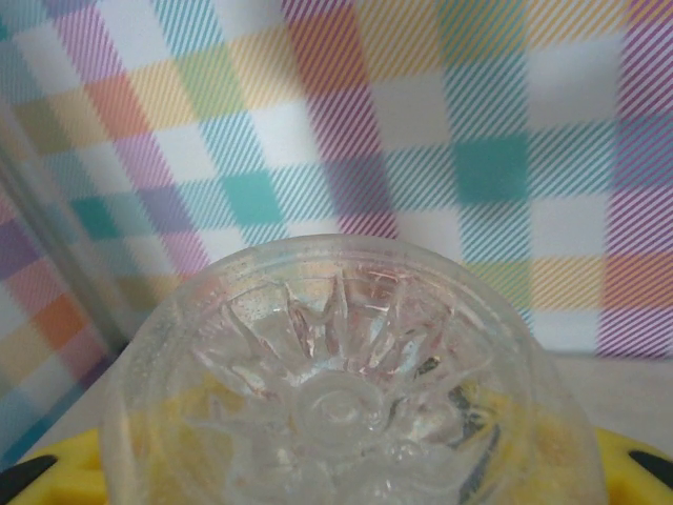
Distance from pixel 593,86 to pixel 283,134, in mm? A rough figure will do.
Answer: 373
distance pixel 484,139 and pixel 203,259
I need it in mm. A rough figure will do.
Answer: 508
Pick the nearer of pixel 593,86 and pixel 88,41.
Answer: pixel 593,86
